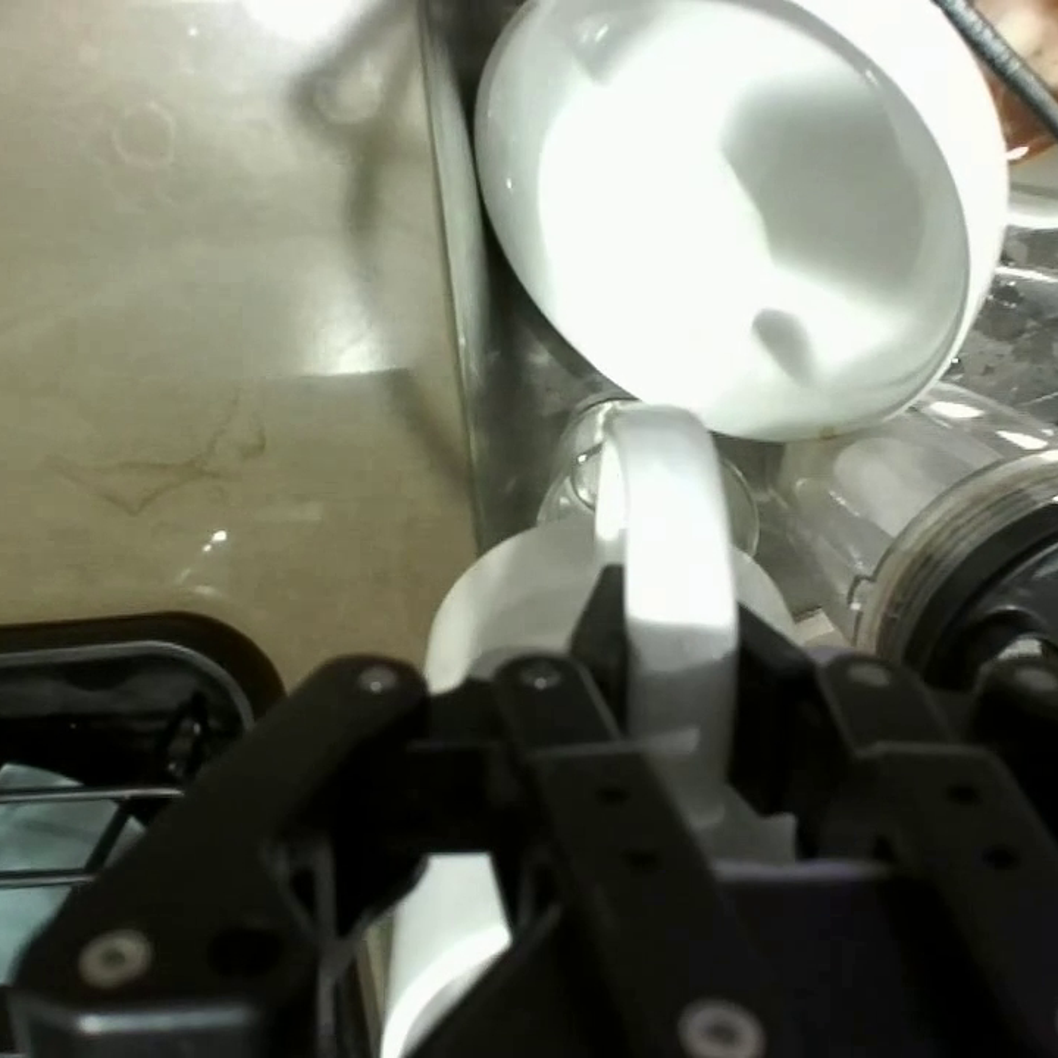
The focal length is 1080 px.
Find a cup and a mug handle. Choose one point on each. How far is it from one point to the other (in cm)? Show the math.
Cup: at (738, 152), depth: about 31.8 cm
Mug handle: at (660, 472), depth: about 15.5 cm
Gap in the image plane: about 11.6 cm
Depth gap = 31.8 - 15.5 = 16.3 cm
Total distance = sqrt(gap in the image plane^2 + depth gap^2) = sqrt(11.6^2 + 16.3^2) = 20.0 cm
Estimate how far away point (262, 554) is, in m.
0.265
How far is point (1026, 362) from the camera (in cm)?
41.9
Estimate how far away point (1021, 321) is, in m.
0.412
